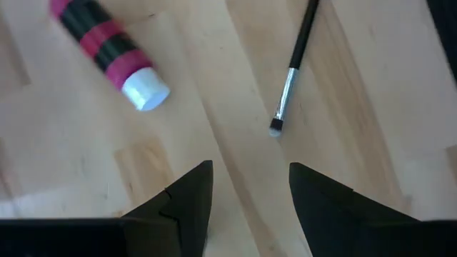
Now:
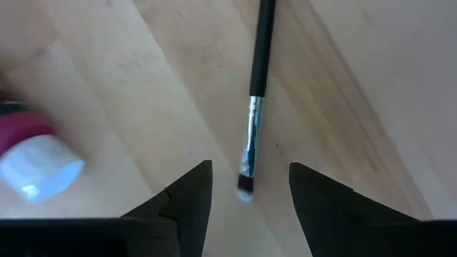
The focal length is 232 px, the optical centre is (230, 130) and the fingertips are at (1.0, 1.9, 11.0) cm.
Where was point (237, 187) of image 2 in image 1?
[269, 128]
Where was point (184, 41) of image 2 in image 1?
[251, 23]
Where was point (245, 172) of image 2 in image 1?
[278, 117]
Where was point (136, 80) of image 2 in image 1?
[213, 45]
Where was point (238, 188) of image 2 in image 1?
[270, 128]
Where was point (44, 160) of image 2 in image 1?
[150, 84]
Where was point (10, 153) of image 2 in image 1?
[132, 76]
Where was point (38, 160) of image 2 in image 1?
[147, 83]
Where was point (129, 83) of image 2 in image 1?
[208, 46]
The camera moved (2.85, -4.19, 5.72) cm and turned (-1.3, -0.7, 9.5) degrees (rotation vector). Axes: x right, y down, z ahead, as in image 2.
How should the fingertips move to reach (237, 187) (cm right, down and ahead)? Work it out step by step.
In image 1: (269, 128)
Lens distortion: small
With the camera's turn undone = (269, 128) rotated by (1.3, 0.7, -9.5) degrees = (271, 116)
Disparity in y = 116 - 187 = -71 px
Pixels from centre = 116 - 130 = -14 px
Depth = (focal length × move down - pixels from centre × move ahead) / disparity = (232 × (-4.19) - (-14) × 5.72) / (-71) = (-972.08 - (-80.08)) / (-71) = -892 / (-71) = 12.6 cm
Right of the camera = (x - centre x) × depth / focal length = (237 - 230) × 12.6 / 232 = 0.4 cm
Down from the camera = (y - centre y) × depth / focal length = (187 - 130) × 12.6 / 232 = 3.1 cm
Offset = (right, down, depth) - fingertips = (0.4, 3.1, 12.6) - (1.0, 1.9, 11.0) = (-0.6, 1.2, 1.6) cm
Between the fingers? maybe
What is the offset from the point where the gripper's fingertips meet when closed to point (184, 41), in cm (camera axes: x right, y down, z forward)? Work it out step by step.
In image 1: (251, 23)
Lens distortion: small
With the camera's turn undone = (251, 23) rotated by (1.3, 0.7, -9.5) degrees = (235, 14)
Disparity in x = 235 - 184 = 51 px
Pixels from centre = 235 - 230 = 5 px
Depth = (focal length × move right - pixels from centre × move ahead) / disparity = (232 × 2.85 - 5 × 5.72) / 51 = (661.2 - 28.6) / 51 = 632.6 / 51 = 12.4 cm
Right of the camera = (x - centre x) × depth / focal length = (184 - 230) × 12.4 / 232 = -2.5 cm
Down from the camera = (y - centre y) × depth / focal length = (41 - 130) × 12.4 / 232 = -4.8 cm
Offset = (right, down, depth) - fingertips = (-2.5, -4.8, 12.4) - (1.0, 1.9, 11.0) = (-3.5, -6.7, 1.4) cm
Between the fingers? no
